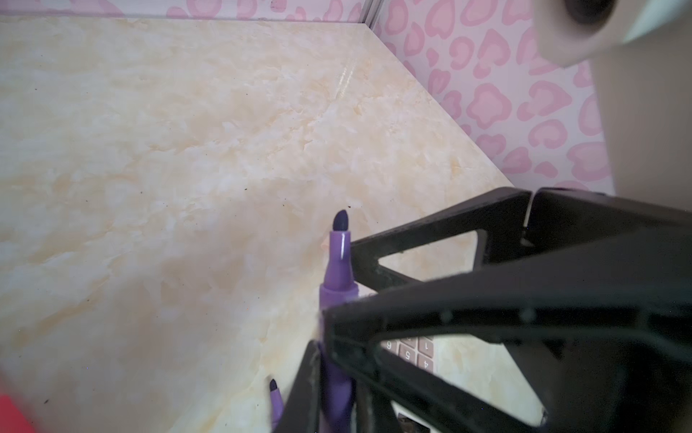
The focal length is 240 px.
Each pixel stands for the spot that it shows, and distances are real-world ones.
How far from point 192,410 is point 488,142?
0.670m

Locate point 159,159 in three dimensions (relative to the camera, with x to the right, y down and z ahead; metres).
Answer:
(-0.193, -0.058, 0.264)

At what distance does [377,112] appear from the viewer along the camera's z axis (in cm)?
45.1

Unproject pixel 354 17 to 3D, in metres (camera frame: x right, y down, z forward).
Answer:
(0.045, -0.478, 0.626)

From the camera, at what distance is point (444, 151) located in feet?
1.547

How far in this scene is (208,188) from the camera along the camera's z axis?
0.878 ft

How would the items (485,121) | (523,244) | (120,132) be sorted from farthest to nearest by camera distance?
1. (485,121)
2. (120,132)
3. (523,244)

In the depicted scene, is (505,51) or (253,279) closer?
(253,279)

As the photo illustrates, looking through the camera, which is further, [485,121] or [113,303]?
[485,121]

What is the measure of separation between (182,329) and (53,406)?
0.078m

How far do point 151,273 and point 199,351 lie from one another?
7.8 cm

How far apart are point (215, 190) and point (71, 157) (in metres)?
0.130

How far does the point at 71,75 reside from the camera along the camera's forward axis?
27.3 centimetres

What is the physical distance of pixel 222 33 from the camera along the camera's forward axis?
1.317ft

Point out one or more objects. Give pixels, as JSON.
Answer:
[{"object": "purple pen", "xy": [339, 270]}]

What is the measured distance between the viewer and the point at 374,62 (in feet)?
1.775

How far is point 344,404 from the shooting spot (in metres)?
0.073

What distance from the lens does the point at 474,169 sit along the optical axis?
1.569 ft
